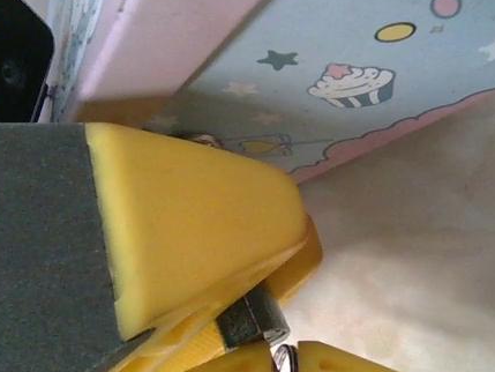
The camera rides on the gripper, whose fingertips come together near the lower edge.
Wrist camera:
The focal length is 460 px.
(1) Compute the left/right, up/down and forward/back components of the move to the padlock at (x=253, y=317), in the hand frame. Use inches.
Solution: Left: 0.2 inches; up: 0.3 inches; forward: 0.2 inches.
